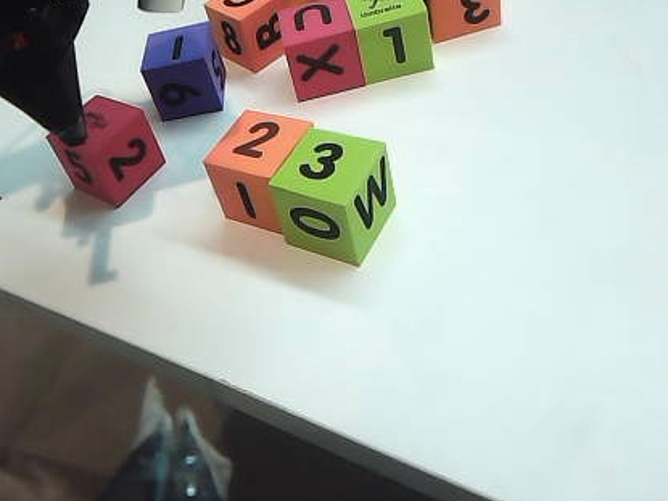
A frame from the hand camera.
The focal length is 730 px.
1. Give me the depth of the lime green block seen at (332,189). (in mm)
Maybe 389 mm.
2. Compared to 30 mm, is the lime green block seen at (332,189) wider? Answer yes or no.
yes
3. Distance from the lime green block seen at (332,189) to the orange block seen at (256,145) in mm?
That's roughly 63 mm.
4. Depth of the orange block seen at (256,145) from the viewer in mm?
Roughly 433 mm from the viewpoint.
